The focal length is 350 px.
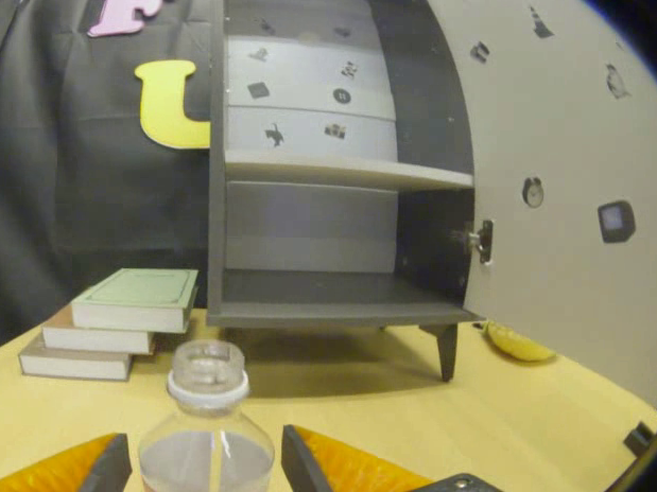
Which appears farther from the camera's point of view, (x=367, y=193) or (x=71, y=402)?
(x=367, y=193)

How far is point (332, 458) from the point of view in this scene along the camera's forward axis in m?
0.111

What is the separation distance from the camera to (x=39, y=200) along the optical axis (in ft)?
2.092

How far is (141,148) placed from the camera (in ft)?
2.365

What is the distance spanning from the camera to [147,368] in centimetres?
43.5

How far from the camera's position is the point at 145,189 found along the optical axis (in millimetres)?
729

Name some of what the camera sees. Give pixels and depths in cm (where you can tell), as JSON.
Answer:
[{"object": "grey cabinet", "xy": [336, 158], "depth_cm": 40.3}, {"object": "cabinet leg", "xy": [448, 350], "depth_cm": 49.0}, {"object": "clear capless bottle", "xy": [205, 486]}]

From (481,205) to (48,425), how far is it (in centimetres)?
64.6

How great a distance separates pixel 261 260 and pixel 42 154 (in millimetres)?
682

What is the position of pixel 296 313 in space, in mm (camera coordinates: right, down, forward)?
(-36, 91, 401)

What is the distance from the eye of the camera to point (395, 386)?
0.485 m

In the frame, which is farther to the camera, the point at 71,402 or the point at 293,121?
the point at 293,121

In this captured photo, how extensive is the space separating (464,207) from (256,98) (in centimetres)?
47.1

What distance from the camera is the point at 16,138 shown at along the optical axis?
1.945 feet

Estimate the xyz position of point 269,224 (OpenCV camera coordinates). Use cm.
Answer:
(-11.3, -4.7, 64.3)

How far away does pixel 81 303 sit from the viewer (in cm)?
37.6

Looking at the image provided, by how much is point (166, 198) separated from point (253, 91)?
1.186 feet

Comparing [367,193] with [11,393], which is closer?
[11,393]
